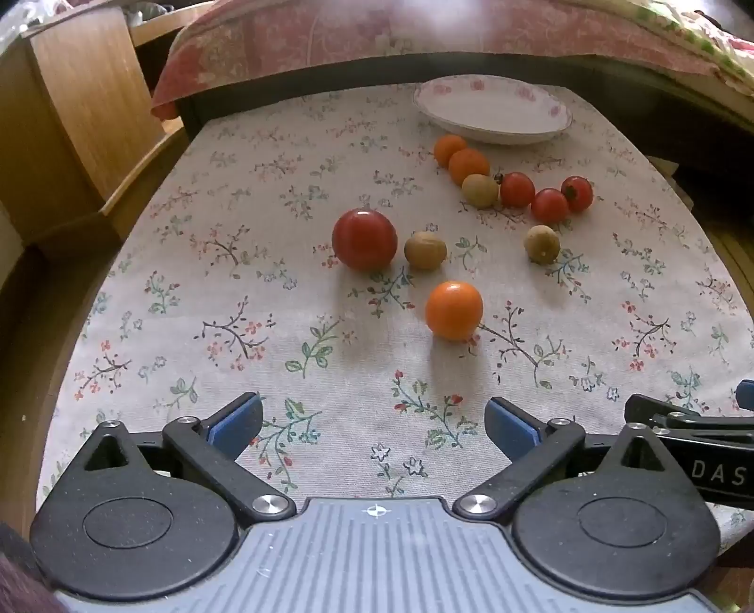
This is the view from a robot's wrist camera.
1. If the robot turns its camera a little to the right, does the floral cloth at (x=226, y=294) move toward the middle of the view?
No
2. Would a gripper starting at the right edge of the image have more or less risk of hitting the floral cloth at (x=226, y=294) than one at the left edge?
Less
